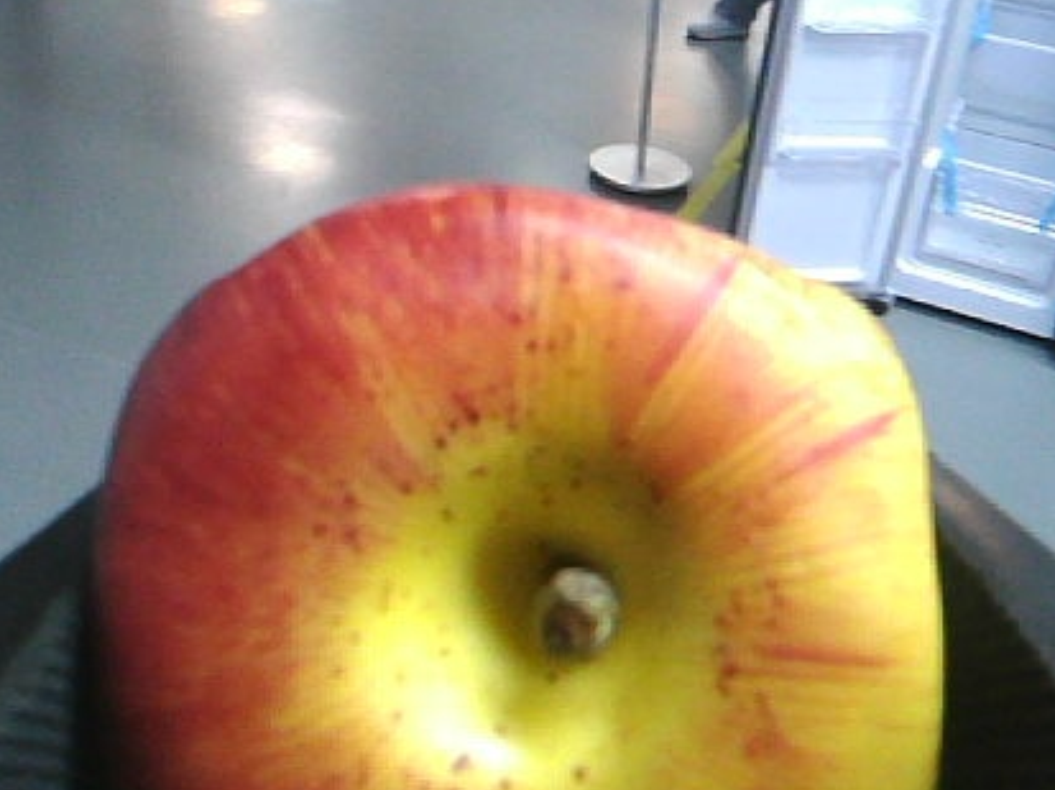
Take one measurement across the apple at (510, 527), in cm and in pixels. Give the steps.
True span ~ 6.2 cm
Endpoints: (98, 527), (931, 527)
Span in the image = 931 - 98 = 833 px
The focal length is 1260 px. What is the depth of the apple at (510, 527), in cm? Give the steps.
Distance from the camera = focal length * true span / span in the image = 1260 * 6.2 / 833 = 9.4 cm
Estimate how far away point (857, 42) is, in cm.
248.4
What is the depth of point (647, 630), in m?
0.09
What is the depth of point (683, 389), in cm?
9.3
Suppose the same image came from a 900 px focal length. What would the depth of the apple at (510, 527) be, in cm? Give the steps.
Distance from the camera = focal length * true span / span in the image = 900 * 6.2 / 833 = 6.7 cm
